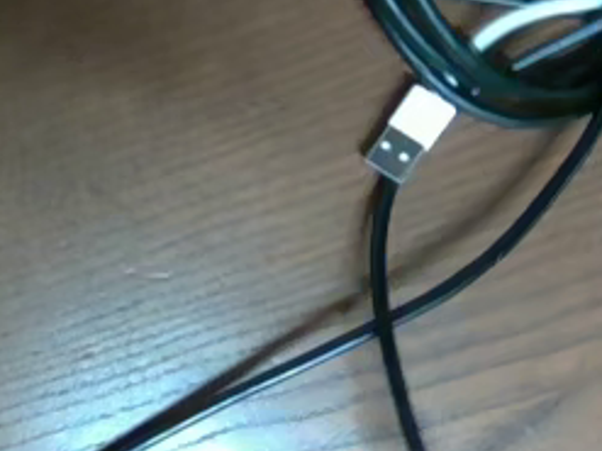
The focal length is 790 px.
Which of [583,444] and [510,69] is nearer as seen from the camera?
[510,69]

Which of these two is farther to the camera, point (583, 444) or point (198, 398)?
point (583, 444)

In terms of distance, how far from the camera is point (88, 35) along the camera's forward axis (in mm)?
216

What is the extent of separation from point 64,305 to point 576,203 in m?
0.155

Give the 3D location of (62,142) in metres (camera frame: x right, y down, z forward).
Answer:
(-0.067, -0.024, 0.216)

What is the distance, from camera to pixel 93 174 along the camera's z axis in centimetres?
21.9

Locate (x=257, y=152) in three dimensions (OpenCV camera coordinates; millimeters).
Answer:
(-13, -21, 231)

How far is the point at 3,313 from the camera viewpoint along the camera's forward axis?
0.707 feet

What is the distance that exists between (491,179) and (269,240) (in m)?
0.068

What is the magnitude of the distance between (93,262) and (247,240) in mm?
45

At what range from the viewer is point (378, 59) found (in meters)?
0.237

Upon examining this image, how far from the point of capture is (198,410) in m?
0.232

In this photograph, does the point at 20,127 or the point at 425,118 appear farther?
the point at 425,118

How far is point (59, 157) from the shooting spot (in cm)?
21.6

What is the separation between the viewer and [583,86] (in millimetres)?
249

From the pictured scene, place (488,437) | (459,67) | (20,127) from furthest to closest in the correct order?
(488,437) → (459,67) → (20,127)

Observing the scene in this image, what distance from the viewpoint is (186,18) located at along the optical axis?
0.222m

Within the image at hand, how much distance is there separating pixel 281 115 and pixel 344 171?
25 mm

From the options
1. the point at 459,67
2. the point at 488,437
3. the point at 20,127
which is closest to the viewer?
the point at 20,127

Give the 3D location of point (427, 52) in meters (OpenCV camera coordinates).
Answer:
(0.034, -0.048, 0.233)

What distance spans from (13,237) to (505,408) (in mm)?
156

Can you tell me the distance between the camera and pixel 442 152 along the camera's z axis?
0.245 meters
